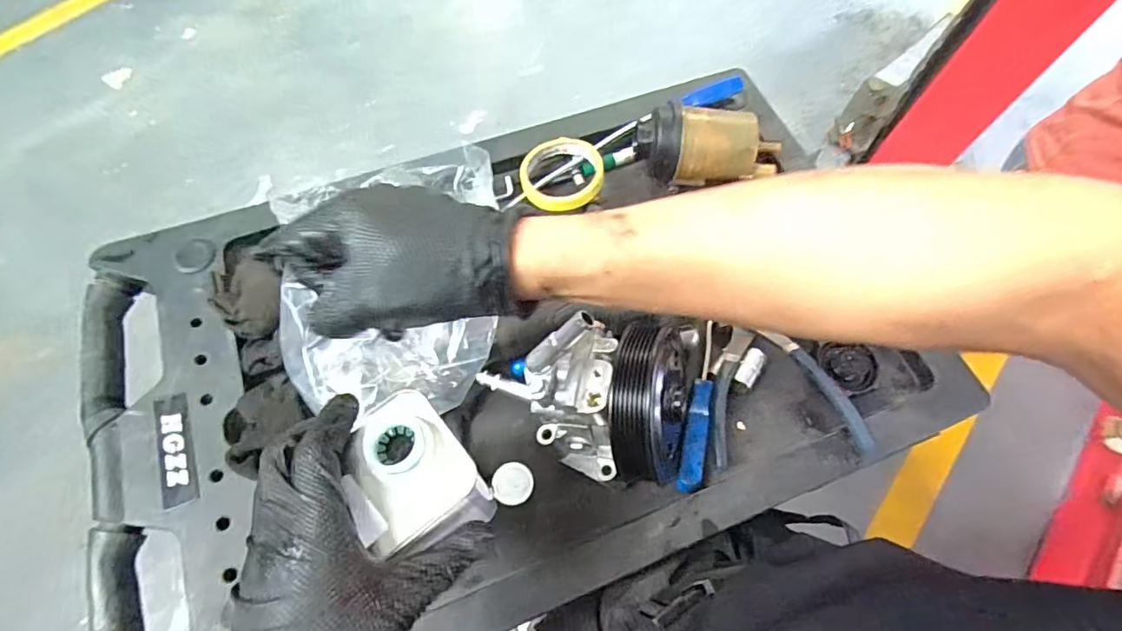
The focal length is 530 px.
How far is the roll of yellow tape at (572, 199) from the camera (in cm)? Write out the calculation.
Opposite edges: (519, 174), (604, 174)
Physical size ≈ 9.3 cm
Size in the image = 604 − 519 = 85 px
Depth = focal length × physical size ÷ size in the image = 530 × 9.3 ÷ 85 = 58.0 cm
